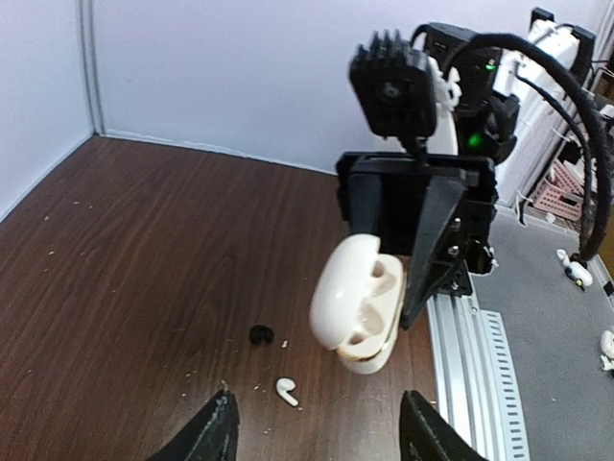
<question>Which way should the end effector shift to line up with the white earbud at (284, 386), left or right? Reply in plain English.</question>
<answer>Left!</answer>
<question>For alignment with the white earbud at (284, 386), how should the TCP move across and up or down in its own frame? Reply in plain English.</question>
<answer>It's 3.4 cm left and 17.3 cm down.</answer>
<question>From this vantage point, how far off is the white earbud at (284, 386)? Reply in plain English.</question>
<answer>Around 30.4 cm.</answer>
